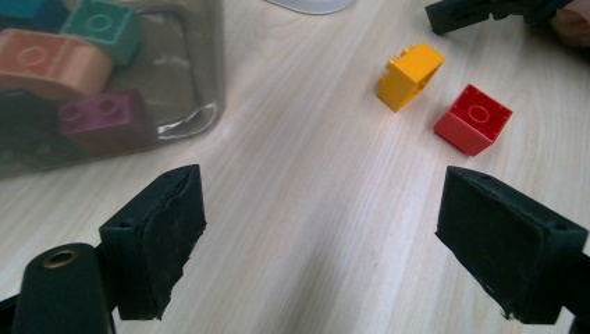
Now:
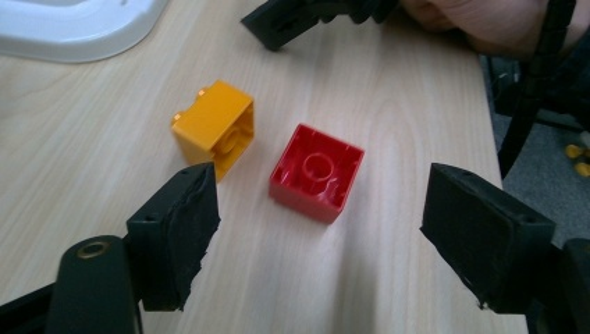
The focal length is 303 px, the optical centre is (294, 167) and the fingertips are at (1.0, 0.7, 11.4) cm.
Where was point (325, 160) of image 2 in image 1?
[483, 110]
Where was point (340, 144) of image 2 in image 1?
[496, 103]
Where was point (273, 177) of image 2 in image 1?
[449, 111]
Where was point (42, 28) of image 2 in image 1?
out of view
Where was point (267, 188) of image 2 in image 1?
[428, 124]
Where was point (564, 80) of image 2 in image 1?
out of view
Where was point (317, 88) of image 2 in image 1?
[469, 68]
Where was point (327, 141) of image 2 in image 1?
[487, 99]
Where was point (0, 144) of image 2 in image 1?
[260, 53]
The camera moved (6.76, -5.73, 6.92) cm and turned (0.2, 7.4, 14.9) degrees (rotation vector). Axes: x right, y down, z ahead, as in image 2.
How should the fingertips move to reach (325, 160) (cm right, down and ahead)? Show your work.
Same point in image 1: (483, 110)
Lens distortion: small
Corrected for the turn = (483, 110) rotated by (-0.2, -7.4, -14.9) degrees = (414, 76)
Disparity in x = 414 - 325 = 89 px
Pixels from centre = 414 - 294 = 120 px
Depth = (focal length * move right - pixels from centre * move ahead) / disparity = (303 * 6.76 - 120 * 6.92) / 89 = (2048.28 - 830.4) / 89 = 1217.88 / 89 = 13.7 cm
Right of the camera = (x - centre x) * depth / focal length = (325 - 294) * 13.7 / 303 = 1.4 cm
Down from the camera = (y - centre y) * depth / focal length = (160 - 167) * 13.7 / 303 = -0.3 cm
Offset = (right, down, depth) - fingertips = (1.4, -0.3, 13.7) - (1.0, 0.7, 11.4) = (0.4, -1.0, 2.3) cm
Between the fingers? no
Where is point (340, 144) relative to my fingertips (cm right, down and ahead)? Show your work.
Same point in image 1: (496, 103)
Lens distortion: small
Corrected for the turn = (496, 103) rotated by (-0.2, -7.4, -14.9) degrees = (423, 67)
Disparity in x = 423 - 340 = 83 px
Pixels from centre = 423 - 294 = 129 px
Depth = (focal length * move right - pixels from centre * move ahead) / disparity = (303 * 6.76 - 129 * 6.92) / 83 = (2048.28 - 892.68) / 83 = 1155.6 / 83 = 13.9 cm
Right of the camera = (x - centre x) * depth / focal length = (340 - 294) * 13.9 / 303 = 2.1 cm
Down from the camera = (y - centre y) * depth / focal length = (144 - 167) * 13.9 / 303 = -1.1 cm
Offset = (right, down, depth) - fingertips = (2.1, -1.1, 13.9) - (1.0, 0.7, 11.4) = (1.1, -1.8, 2.5) cm
Between the fingers? no
